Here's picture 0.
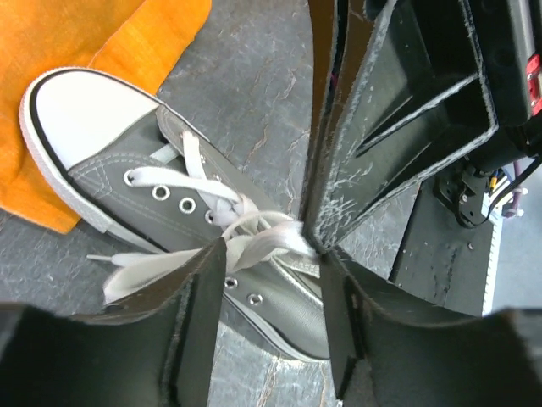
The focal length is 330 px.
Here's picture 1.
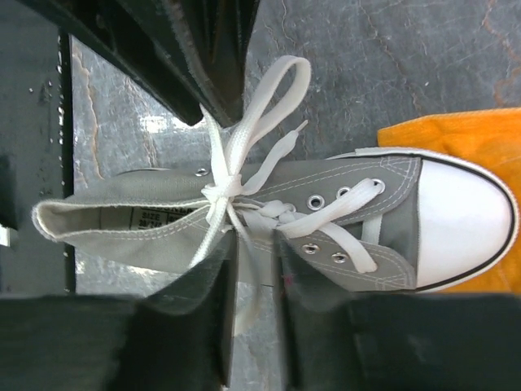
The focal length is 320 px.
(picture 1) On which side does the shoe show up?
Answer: right
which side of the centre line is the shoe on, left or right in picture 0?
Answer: left
